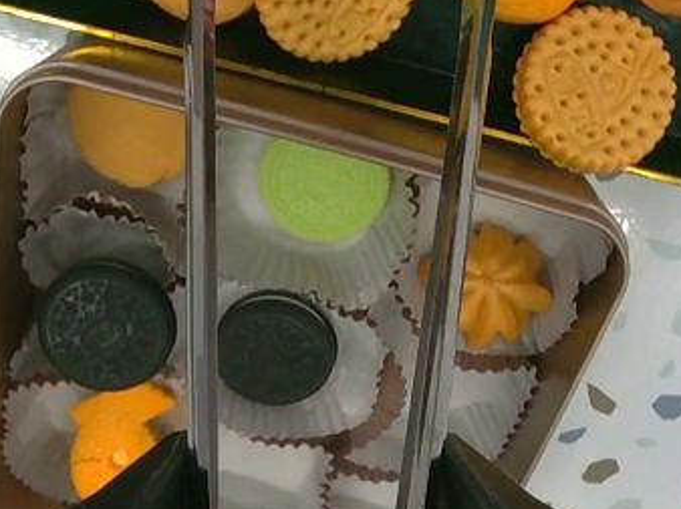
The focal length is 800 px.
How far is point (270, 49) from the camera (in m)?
0.240
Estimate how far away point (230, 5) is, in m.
0.232
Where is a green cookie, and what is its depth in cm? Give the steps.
Location: (323, 190)
Opposite edges: (258, 179), (379, 212)
Apparent size = √((379 − 258)² + (212 − 179)²) = 125 px
True size ≈ 4.1 cm
Depth = focal length × true size ÷ apparent size = 800 × 4.1 ÷ 125 = 26.2 cm
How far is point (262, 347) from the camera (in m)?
0.291
